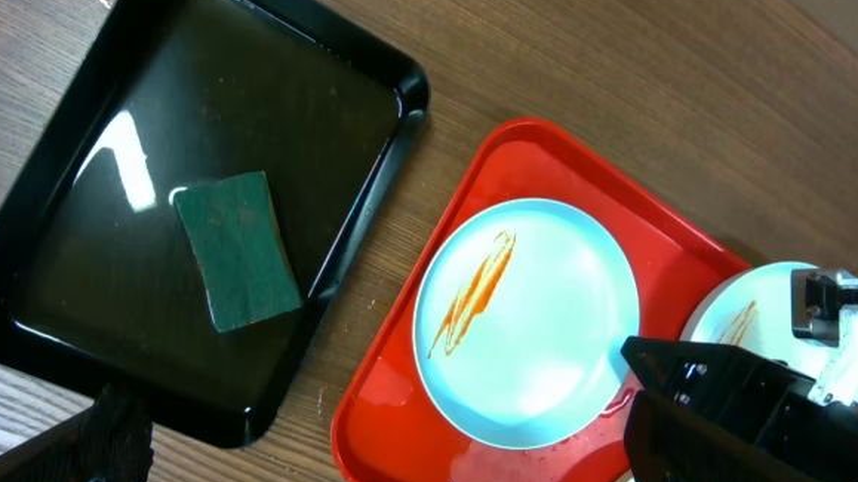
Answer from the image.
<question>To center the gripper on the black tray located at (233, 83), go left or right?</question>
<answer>Left</answer>
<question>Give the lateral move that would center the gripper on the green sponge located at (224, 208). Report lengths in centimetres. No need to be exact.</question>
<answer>10 centimetres left</answer>
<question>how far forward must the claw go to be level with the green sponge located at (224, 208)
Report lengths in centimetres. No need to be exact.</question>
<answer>Around 20 centimetres</answer>
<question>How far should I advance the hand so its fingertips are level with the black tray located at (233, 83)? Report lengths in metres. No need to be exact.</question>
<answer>Around 0.26 metres</answer>
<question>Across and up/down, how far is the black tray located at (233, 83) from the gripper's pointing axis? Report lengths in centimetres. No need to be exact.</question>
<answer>10 centimetres left and 3 centimetres up</answer>
